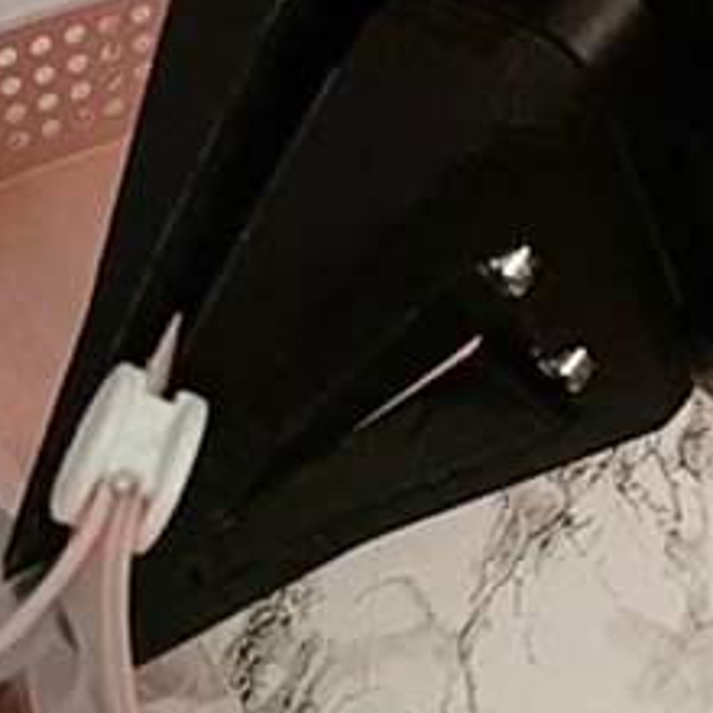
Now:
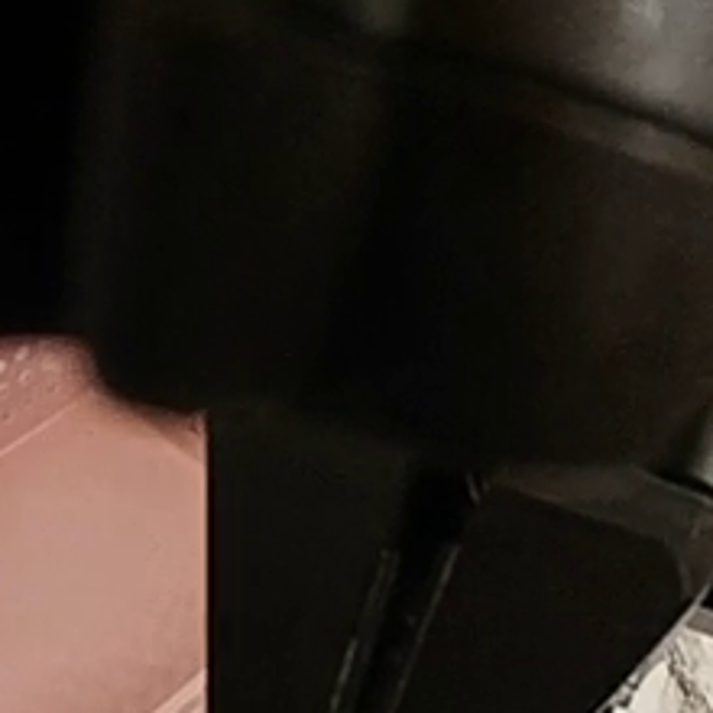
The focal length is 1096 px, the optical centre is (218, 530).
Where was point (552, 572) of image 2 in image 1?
moved
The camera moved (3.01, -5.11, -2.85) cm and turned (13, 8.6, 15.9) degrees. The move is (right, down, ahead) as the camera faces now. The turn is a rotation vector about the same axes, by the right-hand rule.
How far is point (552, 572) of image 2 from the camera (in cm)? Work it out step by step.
In image 1: it moved, so can't triangulate
Estimated depth ~ 8.6 cm
